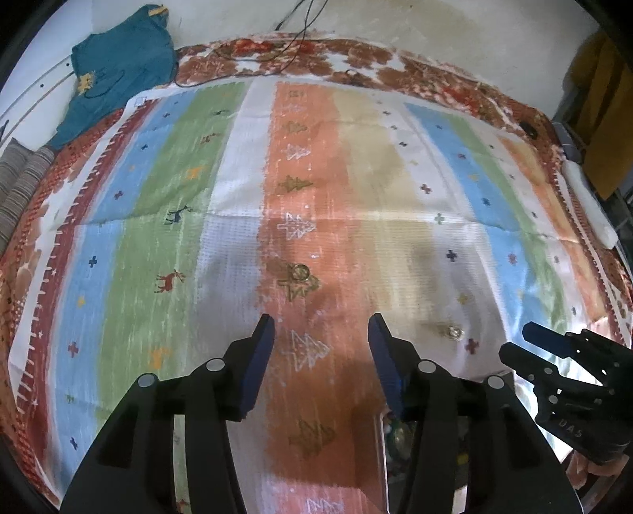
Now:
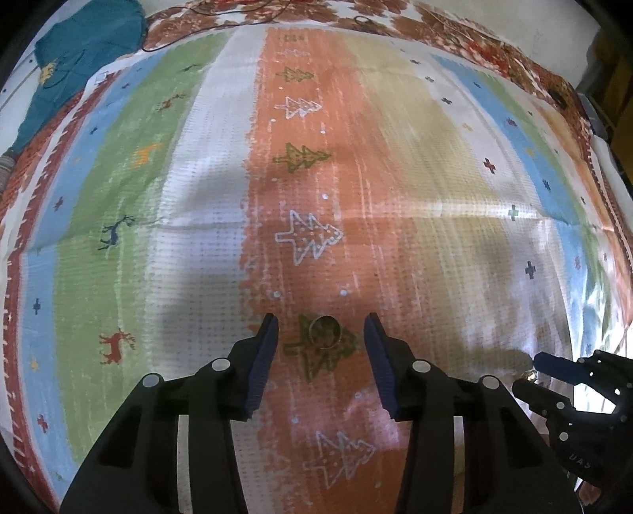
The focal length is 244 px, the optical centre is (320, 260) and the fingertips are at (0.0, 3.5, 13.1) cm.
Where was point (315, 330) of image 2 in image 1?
[295, 272]
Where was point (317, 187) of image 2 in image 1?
[303, 201]
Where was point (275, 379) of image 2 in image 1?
[271, 297]
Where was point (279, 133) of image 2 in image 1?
[283, 169]
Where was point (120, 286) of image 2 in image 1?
[180, 245]
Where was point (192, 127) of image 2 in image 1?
[227, 159]
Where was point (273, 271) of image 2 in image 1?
[275, 243]
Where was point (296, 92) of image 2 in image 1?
[295, 141]
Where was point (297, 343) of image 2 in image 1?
[285, 280]
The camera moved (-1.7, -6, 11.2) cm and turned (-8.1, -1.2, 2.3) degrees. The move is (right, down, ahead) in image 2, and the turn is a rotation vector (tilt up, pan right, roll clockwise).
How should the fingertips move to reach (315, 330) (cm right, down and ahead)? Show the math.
Same point in image 1: (295, 272)
Lens distortion: small
Without the rotation = (295, 272) rotated by (8.1, 1.2, -2.3) degrees = (300, 238)
Disparity in y = 238 − 330 = -92 px
Pixels from centre = 238 − 260 = -22 px
Depth = (focal length × move down − pixels from centre × move ahead) ÷ disparity = (244 × (-6) − (-22) × 11.2) ÷ (-92) = (-1464 − (-246.4)) ÷ (-92) = -1217.6 ÷ (-92) = 13.2 cm
Right of the camera = (x − centre x) × depth ÷ focal length = (315 − 320) × 13.2 ÷ 244 = -0.3 cm
Down from the camera = (y − centre y) × depth ÷ focal length = (330 − 260) × 13.2 ÷ 244 = 3.8 cm
Offset = (right, down, depth) − fingertips = (-0.3, 3.8, 13.2) − (0.0, 3.5, 13.1) = (-0.3, 0.3, 0.1) cm
Between the fingers? yes
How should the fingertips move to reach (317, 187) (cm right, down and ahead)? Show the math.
Same point in image 1: (303, 201)
Lens distortion: small
Without the rotation = (303, 201) rotated by (8.1, 1.2, -2.3) degrees = (304, 164)
Disparity in y = 164 − 187 = -23 px
Pixels from centre = 164 − 260 = -96 px
Depth = (focal length × move down − pixels from centre × move ahead) ÷ disparity = (244 × (-6) − (-96) × 11.2) ÷ (-23) = (-1464 − (-1075.2)) ÷ (-23) = -388.8 ÷ (-23) = 16.9 cm
Right of the camera ≈ -0.2 cm
Down from the camera ≈ -5.3 cm
Offset = (right, down, depth) − fingertips = (-0.2, -5.3, 16.9) − (0.0, 3.5, 13.1) = (-0.2, -8.8, 3.8) cm
Between the fingers? no
